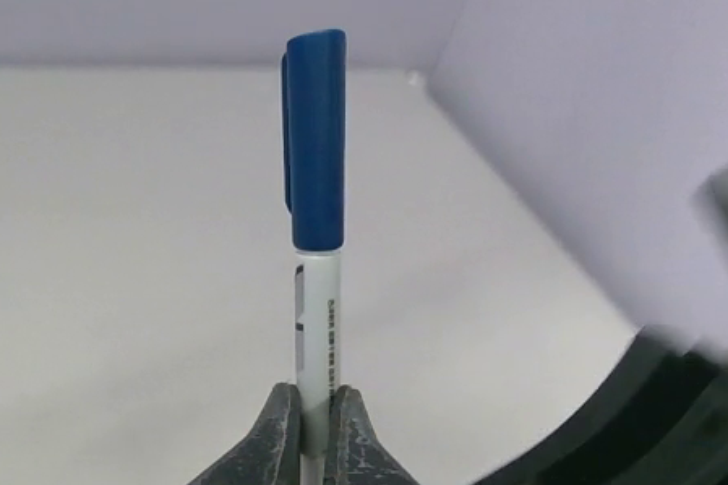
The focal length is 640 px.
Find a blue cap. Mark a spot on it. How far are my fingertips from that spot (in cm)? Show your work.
Where the fingertips would meet: at (355, 409), depth ≈ 14.9 cm
Blue cap: at (313, 60), depth ≈ 11.4 cm
Ahead = object depth − fingertip depth = 11.4 − 14.9 = -3.5 cm
Right of the fingertips ≈ -0.8 cm
Down from the fingertips ≈ -6.7 cm
Distance = √(ahead² + right² + down²) = √((-3.5)² + (-0.8)² + (-6.7)²) = 7.6 cm
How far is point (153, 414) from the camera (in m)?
0.424
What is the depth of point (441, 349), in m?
0.560
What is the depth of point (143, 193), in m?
0.543
